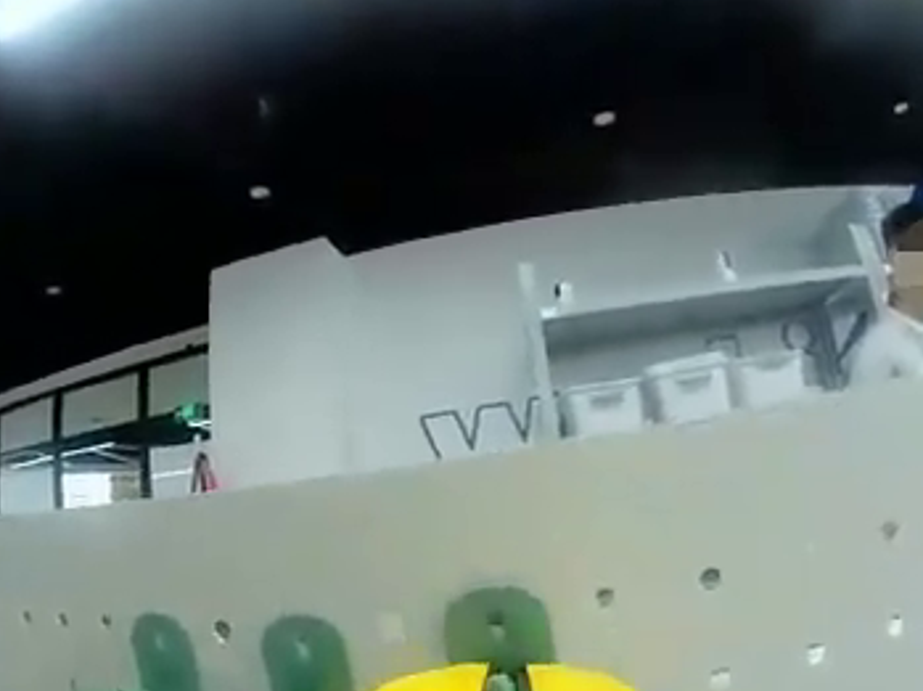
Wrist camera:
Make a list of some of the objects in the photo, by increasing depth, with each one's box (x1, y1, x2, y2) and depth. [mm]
1. white storage bin: [645, 352, 733, 424], 1959 mm
2. white storage bin: [735, 352, 809, 410], 1972 mm
3. white storage bin: [561, 379, 648, 437], 2027 mm
4. white shelf: [542, 265, 867, 352], 2219 mm

